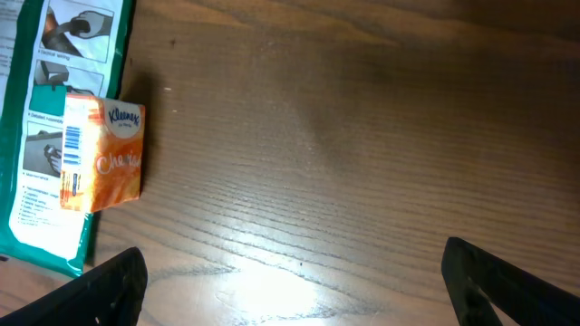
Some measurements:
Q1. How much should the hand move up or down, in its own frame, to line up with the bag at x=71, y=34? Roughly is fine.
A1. up: 7 cm

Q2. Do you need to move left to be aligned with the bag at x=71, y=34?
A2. yes

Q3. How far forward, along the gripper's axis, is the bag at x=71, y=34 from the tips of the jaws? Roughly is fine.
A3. approx. 16 cm

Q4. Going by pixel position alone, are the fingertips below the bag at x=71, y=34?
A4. yes

